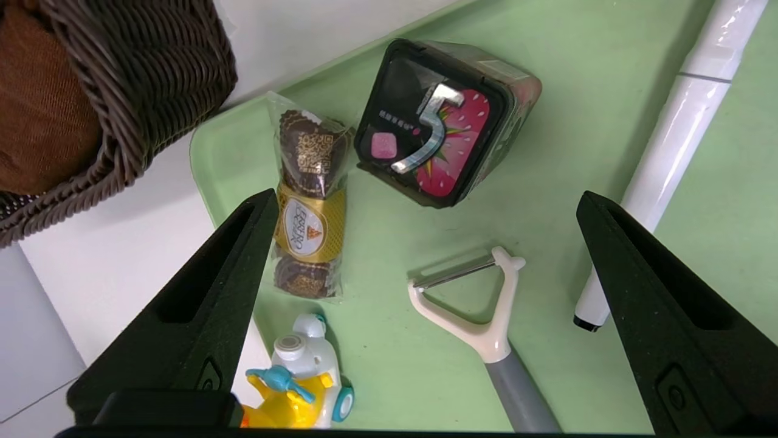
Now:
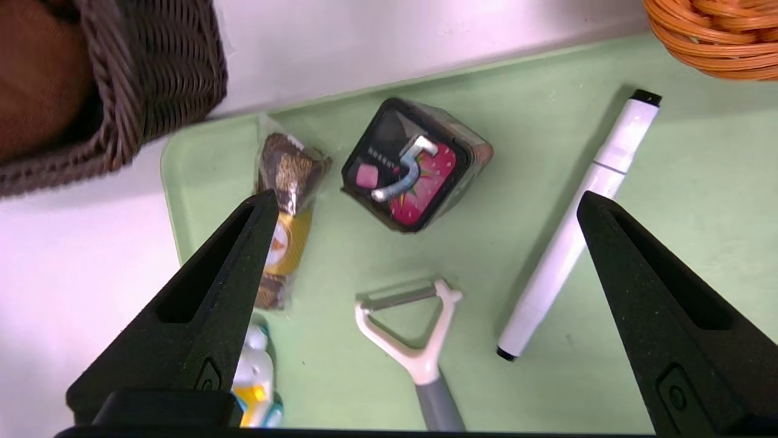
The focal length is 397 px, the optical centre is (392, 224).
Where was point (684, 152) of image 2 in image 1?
out of view
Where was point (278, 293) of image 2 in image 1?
[325, 281]
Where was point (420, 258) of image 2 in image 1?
[471, 225]
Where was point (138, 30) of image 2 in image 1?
[118, 25]
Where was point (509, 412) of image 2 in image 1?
[597, 385]
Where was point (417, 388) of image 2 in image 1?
[487, 366]
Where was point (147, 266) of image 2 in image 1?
hidden
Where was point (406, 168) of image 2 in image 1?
[428, 128]
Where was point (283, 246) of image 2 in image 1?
[319, 232]
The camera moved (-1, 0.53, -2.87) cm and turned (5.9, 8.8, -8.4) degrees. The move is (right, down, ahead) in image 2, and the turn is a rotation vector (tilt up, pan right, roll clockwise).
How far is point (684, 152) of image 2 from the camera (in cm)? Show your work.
Match in image 1: out of view, so can't triangulate
Depth ≈ 19.0 cm
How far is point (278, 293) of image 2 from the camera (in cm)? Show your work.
Match in image 1: (325, 281)
Lens distortion: small
Corrected for the turn = (325, 281) rotated by (-5.9, -8.8, 8.4) degrees = (247, 311)
Parallax in x = 247 − 278 = -31 px
Pixels from centre = 247 − 392 = -145 px
Depth = (focal length × move right − pixels from centre × move ahead) / parallax = (397 × (-1) − (-145) × (-2.87)) / (-31) = (-397 − 416.15) / (-31) = -813.15 / (-31) = 26.2 cm
